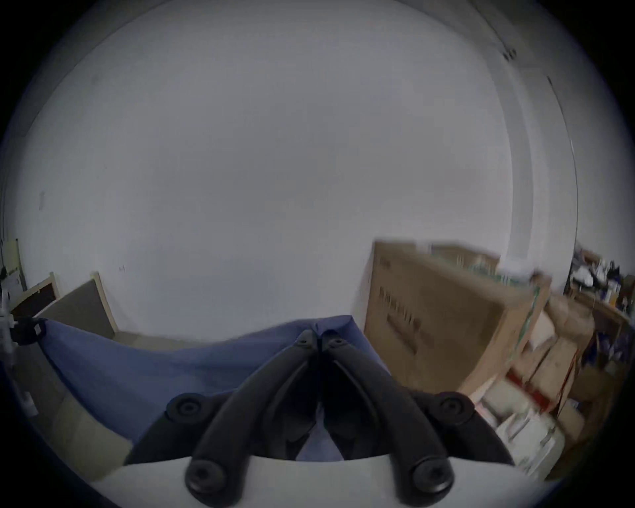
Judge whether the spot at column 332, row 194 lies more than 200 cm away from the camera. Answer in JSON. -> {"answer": false}
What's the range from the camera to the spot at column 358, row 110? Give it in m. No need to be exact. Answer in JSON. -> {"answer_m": 0.63}
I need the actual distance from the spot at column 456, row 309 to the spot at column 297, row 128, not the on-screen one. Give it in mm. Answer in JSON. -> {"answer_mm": 787}
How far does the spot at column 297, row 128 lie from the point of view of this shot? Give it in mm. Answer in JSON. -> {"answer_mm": 622}
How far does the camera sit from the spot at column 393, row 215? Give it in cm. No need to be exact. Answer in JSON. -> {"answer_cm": 79}
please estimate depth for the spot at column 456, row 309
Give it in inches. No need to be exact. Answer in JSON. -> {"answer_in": 14}
